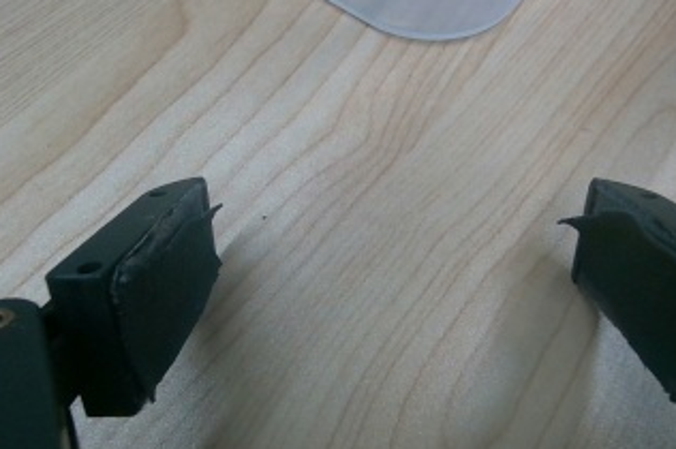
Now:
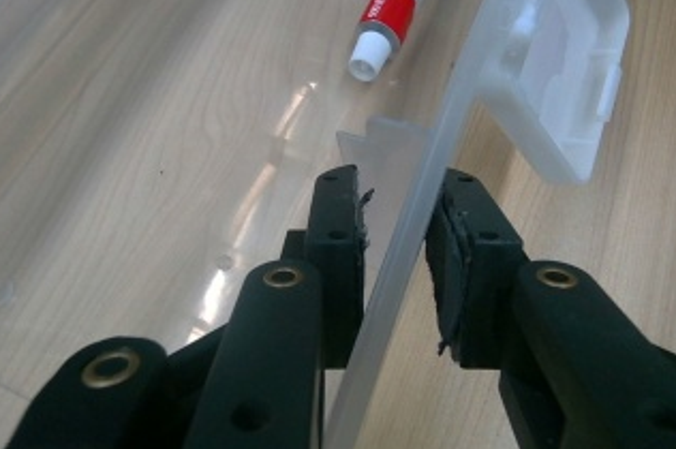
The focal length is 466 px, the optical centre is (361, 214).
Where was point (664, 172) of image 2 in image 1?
out of view
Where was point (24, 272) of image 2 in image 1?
out of view
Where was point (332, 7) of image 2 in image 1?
out of view
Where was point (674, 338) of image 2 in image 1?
out of view
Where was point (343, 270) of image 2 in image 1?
on the gripper
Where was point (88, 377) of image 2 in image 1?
on the gripper
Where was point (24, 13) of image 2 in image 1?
out of view
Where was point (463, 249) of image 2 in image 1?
on the gripper
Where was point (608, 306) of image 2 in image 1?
on the gripper
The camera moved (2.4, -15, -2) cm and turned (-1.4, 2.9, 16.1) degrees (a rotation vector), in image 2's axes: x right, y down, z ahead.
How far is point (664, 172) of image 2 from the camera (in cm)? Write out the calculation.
Same point in image 1: out of view, so can't triangulate
Depth by eye: about 18.6 cm
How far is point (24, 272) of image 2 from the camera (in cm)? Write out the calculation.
Same point in image 1: out of view, so can't triangulate
Depth by eye: about 18.5 cm
